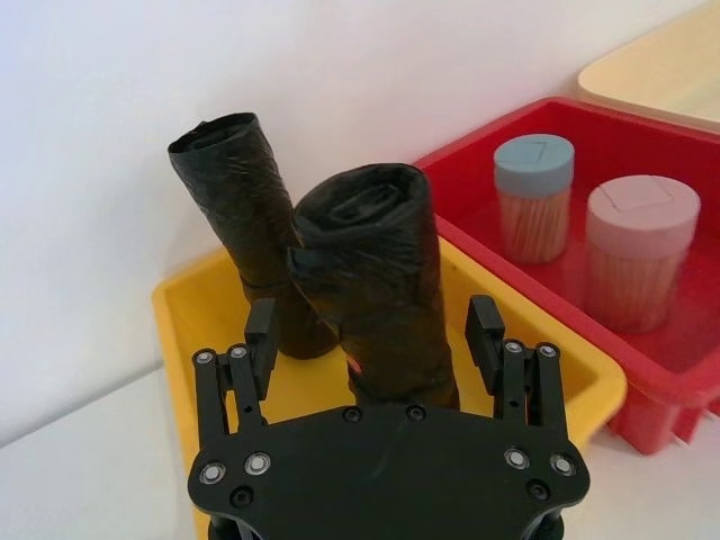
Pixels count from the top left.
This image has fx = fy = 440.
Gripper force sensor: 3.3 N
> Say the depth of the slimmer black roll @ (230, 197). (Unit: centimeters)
23.1 centimetres
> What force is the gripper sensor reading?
The gripper force sensor reads 3.3 N.
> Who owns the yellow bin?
I can't tell from the photo who owns it.
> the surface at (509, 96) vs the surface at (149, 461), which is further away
the surface at (509, 96)
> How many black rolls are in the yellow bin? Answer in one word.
Two
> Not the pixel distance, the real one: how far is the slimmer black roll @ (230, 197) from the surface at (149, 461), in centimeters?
19.4 centimetres
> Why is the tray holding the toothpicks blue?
It isn't blue; it's red.
